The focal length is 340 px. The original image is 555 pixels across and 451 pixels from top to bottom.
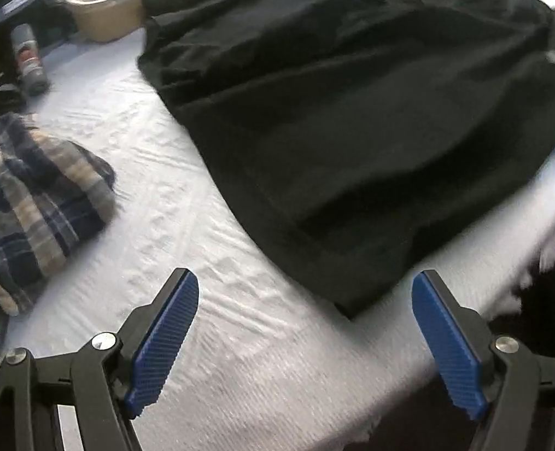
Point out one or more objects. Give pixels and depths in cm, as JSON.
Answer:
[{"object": "white padded table", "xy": [226, 334], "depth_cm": 12.6}, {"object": "black pants", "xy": [363, 110], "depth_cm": 18.2}]

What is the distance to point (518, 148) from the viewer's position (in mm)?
152

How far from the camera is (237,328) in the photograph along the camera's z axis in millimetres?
127

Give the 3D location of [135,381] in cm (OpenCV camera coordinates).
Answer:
(-3.4, 3.8, 6.9)

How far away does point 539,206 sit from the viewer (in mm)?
138

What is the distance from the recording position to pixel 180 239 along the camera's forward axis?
153 mm

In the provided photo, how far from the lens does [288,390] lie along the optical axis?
0.364 ft

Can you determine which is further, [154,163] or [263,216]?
[154,163]

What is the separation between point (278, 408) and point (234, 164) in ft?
0.394

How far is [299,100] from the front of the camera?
0.188 m

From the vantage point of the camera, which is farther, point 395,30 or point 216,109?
point 395,30

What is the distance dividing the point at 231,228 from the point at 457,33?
0.806ft

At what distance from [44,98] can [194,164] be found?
235 mm

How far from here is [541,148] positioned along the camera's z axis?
0.149 meters

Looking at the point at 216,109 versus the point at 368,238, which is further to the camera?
the point at 216,109

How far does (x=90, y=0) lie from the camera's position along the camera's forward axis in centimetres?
28.6

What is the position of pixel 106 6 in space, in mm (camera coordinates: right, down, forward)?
(-198, -234, 280)

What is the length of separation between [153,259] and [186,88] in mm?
115
